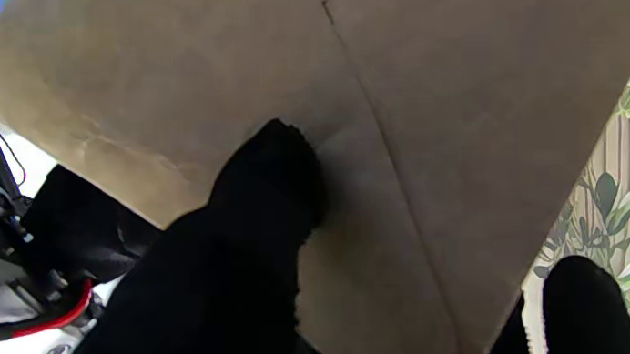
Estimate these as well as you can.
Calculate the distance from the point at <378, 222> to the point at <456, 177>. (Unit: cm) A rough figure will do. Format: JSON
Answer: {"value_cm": 2}
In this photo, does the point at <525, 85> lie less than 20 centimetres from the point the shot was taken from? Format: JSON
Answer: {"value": true}
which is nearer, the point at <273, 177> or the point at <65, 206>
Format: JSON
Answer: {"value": "point at <273, 177>"}
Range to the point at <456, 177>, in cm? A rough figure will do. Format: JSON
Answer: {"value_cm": 10}
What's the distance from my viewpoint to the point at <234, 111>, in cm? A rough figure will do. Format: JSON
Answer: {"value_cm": 13}
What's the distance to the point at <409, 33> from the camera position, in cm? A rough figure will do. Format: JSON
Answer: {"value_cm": 11}
